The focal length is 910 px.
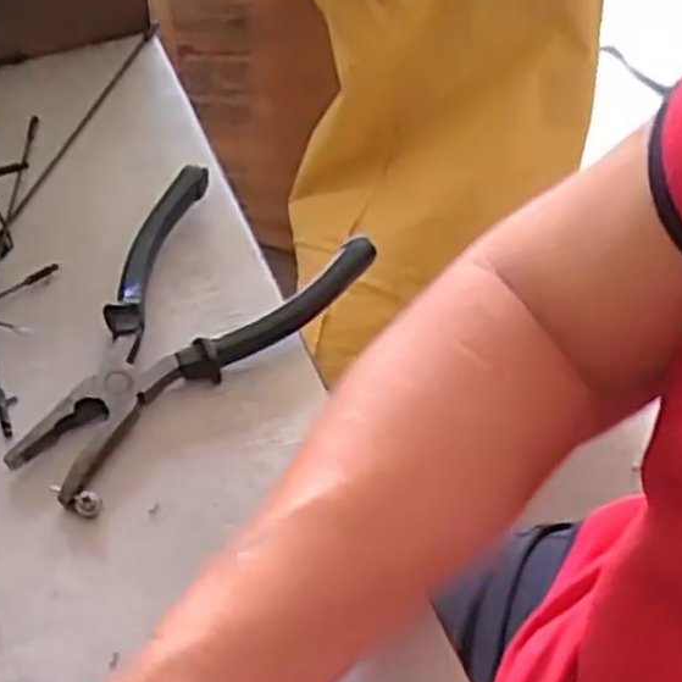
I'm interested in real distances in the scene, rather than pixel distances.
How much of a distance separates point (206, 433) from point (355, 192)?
884 millimetres

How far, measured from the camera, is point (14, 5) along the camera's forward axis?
52.5cm

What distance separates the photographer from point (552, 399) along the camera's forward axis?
1.021 feet

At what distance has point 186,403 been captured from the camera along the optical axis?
14.73 inches

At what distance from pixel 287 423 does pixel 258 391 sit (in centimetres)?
2.2

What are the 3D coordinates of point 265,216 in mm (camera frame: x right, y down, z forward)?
(-117, -183, 1378)

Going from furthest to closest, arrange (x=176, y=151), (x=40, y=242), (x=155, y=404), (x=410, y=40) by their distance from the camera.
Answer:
1. (x=410, y=40)
2. (x=176, y=151)
3. (x=40, y=242)
4. (x=155, y=404)

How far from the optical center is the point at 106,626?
12.17 inches

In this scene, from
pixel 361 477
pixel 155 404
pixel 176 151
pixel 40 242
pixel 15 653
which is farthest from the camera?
pixel 176 151

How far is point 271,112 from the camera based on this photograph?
1.273 metres

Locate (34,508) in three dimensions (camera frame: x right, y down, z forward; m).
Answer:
(-0.119, 0.065, 0.335)

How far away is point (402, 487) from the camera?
273mm

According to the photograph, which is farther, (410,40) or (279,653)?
(410,40)

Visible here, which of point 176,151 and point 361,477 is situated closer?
point 361,477

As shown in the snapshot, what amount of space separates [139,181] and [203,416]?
0.146 meters

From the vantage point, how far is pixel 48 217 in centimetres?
43.0

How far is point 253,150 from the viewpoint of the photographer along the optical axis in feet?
4.224

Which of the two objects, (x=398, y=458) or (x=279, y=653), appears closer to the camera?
(x=279, y=653)

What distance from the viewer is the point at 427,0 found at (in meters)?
0.988

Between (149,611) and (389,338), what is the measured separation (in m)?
0.130

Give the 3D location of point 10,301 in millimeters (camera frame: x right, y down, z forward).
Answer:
(-149, -18, 396)

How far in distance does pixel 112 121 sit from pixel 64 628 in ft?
0.898

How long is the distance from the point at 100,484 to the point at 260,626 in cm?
13.5
